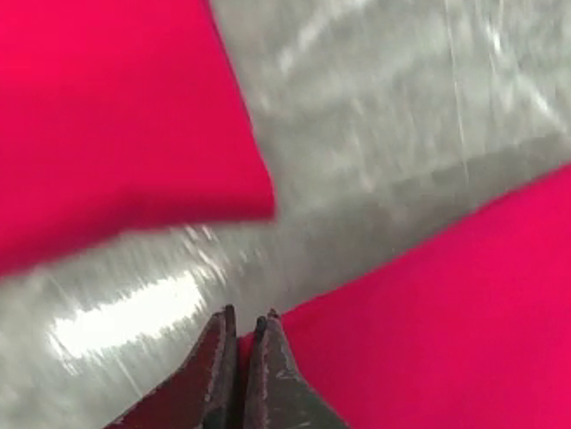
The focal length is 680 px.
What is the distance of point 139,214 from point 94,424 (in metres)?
0.073

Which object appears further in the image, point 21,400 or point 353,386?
point 21,400

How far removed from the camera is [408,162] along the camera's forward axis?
0.238m

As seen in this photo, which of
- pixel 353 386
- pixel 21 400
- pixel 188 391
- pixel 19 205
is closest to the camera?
pixel 188 391

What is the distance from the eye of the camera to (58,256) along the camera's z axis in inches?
8.57

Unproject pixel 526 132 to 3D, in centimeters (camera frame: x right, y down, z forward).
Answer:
(8.5, -2.9, 24.3)

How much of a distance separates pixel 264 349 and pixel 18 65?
0.453 feet

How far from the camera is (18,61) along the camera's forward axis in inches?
8.25

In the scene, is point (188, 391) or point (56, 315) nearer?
point (188, 391)

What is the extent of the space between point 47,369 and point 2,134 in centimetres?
7.7

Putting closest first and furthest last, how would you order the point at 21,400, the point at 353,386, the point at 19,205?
1. the point at 353,386
2. the point at 19,205
3. the point at 21,400

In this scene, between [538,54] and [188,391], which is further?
[538,54]

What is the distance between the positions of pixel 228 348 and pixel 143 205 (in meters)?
0.093

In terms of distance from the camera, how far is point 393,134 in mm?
239

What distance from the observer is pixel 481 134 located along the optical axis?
24.1 centimetres

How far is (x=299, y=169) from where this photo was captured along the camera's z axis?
0.773 feet

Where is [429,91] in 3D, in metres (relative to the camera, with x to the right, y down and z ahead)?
(0.051, -0.043, 0.242)

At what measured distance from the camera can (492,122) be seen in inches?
9.53

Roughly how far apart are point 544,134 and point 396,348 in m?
0.107

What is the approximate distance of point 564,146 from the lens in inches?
9.56

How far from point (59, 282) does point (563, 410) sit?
16.1 centimetres

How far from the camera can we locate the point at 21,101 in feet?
0.678

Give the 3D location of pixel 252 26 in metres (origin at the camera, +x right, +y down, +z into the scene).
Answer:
(-0.012, -0.065, 0.240)
